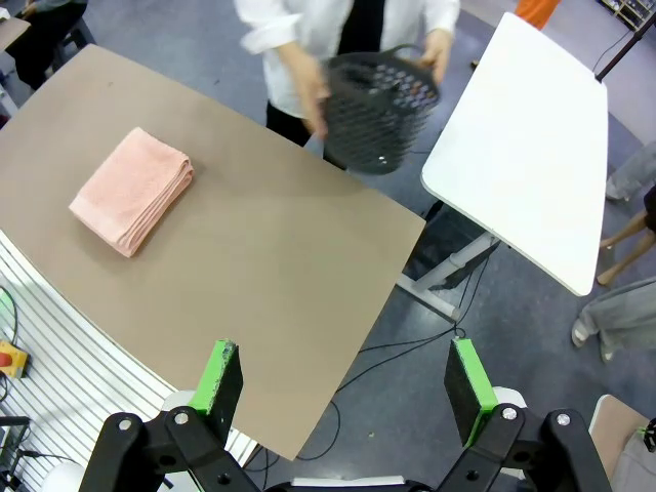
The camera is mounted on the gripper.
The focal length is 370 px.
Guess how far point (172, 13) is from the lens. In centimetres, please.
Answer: ~215.8 centimetres
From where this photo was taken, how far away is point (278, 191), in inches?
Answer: ~32.0 inches
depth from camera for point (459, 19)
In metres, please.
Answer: ~2.579 metres
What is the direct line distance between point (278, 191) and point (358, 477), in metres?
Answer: ~1.300 metres
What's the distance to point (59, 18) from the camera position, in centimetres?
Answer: ~139.1 centimetres
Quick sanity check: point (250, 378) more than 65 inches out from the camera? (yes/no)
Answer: no
